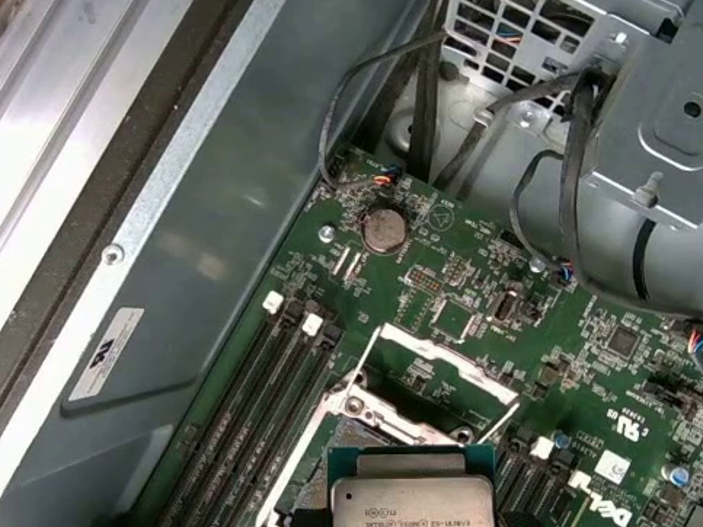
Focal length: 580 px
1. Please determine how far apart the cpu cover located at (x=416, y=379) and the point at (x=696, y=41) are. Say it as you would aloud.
seventeen centimetres
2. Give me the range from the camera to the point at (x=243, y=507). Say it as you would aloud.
twenty-six centimetres
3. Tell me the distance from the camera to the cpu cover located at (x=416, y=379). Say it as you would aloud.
twenty-seven centimetres
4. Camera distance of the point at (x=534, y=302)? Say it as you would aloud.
twenty-seven centimetres
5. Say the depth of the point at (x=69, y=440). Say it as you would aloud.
seventeen centimetres
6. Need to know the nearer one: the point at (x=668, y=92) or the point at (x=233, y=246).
the point at (x=668, y=92)
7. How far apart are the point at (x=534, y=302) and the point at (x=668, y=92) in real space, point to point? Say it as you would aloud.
eleven centimetres
